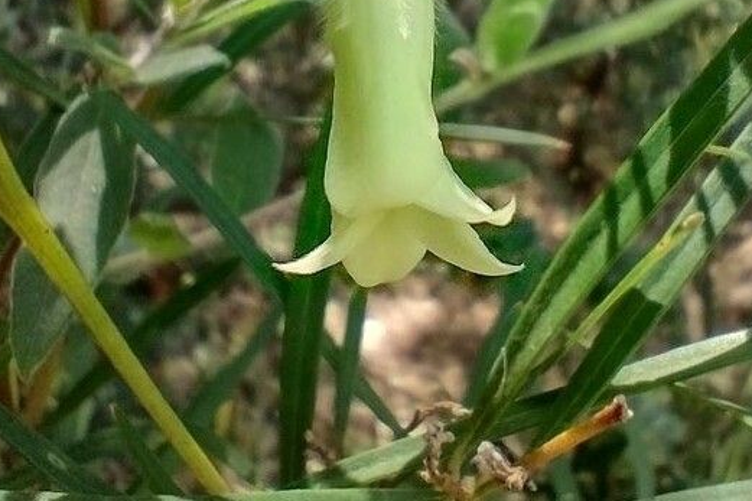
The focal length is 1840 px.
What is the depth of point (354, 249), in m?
0.14
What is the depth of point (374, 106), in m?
0.14
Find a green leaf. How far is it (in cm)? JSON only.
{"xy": [305, 319], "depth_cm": 17.8}
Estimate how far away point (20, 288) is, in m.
0.17
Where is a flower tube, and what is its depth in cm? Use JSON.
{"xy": [388, 109], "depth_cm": 14.0}
